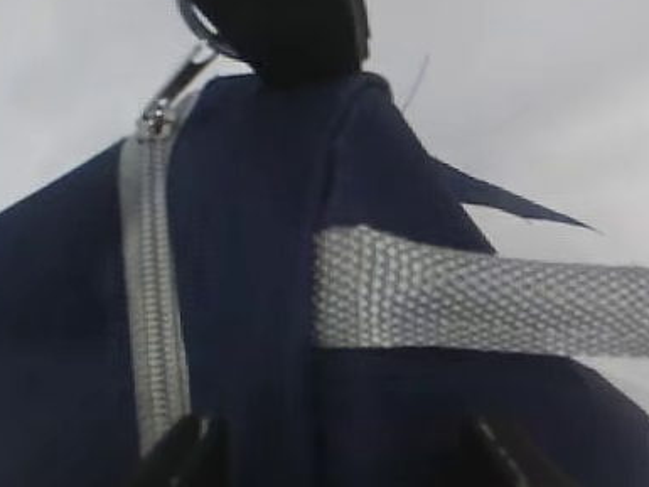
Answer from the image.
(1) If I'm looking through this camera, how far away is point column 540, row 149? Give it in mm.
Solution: roughly 266 millimeters
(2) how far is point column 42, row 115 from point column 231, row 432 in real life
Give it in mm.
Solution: roughly 333 millimeters
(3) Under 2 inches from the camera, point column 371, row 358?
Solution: nope
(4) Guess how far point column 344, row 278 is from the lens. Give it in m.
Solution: roughly 0.110 meters
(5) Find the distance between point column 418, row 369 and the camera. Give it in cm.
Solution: roughly 11.2 centimeters
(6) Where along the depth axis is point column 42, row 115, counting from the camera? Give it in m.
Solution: roughly 0.409 meters
